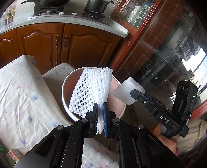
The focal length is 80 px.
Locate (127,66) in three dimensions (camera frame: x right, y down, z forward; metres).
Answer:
(0.218, -0.143, 0.596)

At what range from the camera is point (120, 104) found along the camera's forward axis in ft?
0.85

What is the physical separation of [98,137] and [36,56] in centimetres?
78.4

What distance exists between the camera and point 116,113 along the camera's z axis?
0.784ft

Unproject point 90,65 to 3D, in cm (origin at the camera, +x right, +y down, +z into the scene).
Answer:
(-8.8, -18.9, 77.6)

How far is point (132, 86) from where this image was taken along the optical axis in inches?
6.05

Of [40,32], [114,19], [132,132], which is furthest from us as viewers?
[114,19]

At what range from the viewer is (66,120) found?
177mm

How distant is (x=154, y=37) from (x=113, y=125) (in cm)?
56.8

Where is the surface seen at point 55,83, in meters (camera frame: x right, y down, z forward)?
(-0.275, -0.012, 0.440)

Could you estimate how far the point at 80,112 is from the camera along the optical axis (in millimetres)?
143

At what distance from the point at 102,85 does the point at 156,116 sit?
117 mm

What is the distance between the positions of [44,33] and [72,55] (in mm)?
322

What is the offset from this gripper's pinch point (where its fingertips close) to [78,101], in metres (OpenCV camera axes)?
(-0.041, -0.001, 0.022)

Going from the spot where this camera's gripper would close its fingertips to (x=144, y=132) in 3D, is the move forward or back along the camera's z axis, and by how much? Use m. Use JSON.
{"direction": "back", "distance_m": 0.075}

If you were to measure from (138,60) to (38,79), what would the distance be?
56.6cm

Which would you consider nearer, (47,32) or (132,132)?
(132,132)

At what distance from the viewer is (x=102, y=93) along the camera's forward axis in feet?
0.47

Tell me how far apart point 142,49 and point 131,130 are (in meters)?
0.58

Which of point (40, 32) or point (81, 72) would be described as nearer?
point (81, 72)

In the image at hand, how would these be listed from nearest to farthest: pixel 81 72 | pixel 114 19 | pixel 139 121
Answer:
pixel 81 72
pixel 114 19
pixel 139 121

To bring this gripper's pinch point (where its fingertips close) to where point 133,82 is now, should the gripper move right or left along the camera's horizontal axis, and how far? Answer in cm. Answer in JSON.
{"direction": "right", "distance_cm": 6.8}

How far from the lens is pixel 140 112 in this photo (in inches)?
42.42

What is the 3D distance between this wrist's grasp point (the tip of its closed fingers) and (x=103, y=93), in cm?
2.5

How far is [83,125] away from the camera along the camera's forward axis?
0.07 m

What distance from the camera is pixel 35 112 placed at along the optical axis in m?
0.15

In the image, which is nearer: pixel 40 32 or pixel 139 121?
pixel 40 32
